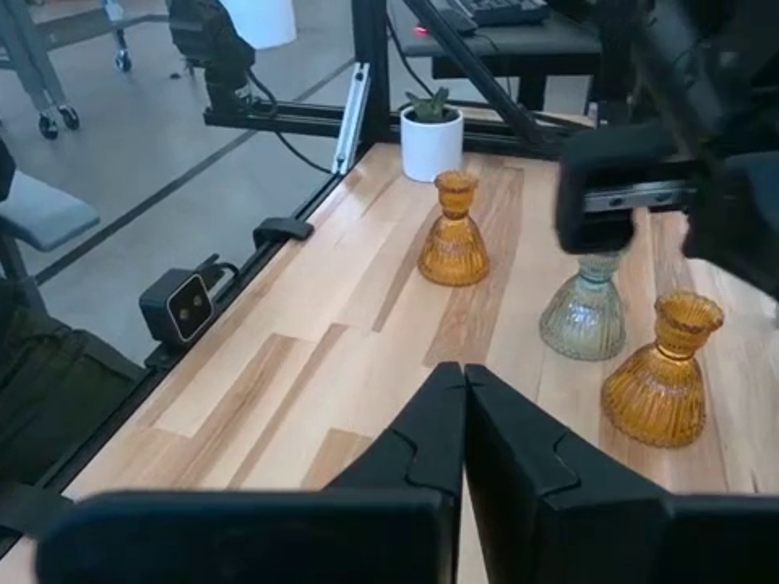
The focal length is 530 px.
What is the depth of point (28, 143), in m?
2.696
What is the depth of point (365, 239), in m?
0.540
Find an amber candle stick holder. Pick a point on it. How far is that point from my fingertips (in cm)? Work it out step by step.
Where the fingertips would meet: pixel (464, 386), depth: about 10.9 cm
Amber candle stick holder: pixel (651, 396), depth: about 33.8 cm
Forward = object depth - fingertip depth = 33.8 - 10.9 = 22.9 cm
Right of the fingertips: about 14.2 cm
Down from the fingertips: about 4.6 cm
Straight-line distance = sqrt(forward^2 + right^2 + down^2) = sqrt(22.9^2 + 14.2^2 + 4.6^2) = 27.3 cm
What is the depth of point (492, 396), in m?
0.086
